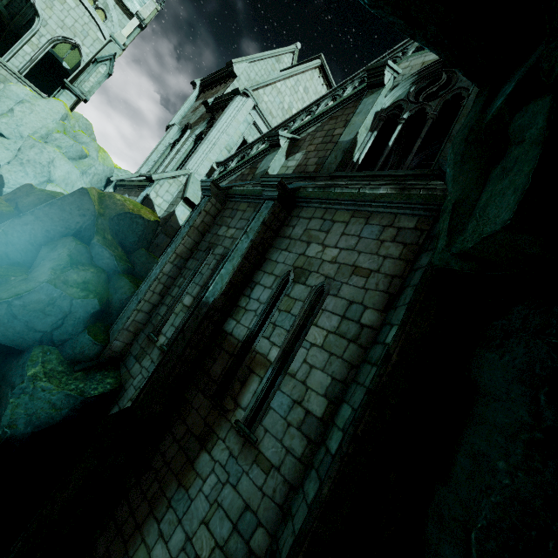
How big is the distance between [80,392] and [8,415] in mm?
1271

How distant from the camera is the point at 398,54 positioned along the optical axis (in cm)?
983

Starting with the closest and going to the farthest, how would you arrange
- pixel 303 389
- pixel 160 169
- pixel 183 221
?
pixel 303 389, pixel 183 221, pixel 160 169

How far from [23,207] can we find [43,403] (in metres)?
6.33

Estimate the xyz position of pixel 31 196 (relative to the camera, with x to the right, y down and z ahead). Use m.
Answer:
(-8.09, -2.70, 9.13)

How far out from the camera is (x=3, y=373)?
272 inches

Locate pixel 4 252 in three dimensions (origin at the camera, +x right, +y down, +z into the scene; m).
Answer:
(-7.67, -0.74, 7.80)

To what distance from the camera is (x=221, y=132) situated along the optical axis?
13.9 meters

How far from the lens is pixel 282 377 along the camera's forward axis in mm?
5051

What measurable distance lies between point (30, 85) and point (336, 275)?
25.2 metres

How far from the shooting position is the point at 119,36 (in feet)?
72.9

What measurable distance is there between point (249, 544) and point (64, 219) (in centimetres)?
954

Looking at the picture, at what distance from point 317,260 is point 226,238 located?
348 cm

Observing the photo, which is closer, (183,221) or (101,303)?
(101,303)

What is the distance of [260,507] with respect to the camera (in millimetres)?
4191

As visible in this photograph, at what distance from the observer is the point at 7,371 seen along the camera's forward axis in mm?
6898

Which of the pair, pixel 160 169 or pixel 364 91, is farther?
pixel 160 169

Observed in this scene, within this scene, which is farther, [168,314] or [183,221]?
[183,221]

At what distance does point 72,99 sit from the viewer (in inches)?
654

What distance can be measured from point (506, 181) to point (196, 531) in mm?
6501

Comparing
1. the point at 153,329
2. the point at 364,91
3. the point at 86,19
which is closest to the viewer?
the point at 153,329

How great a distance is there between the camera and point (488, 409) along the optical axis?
10.5 ft

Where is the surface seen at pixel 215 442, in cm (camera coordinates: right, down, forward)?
(-117, 303, 516)
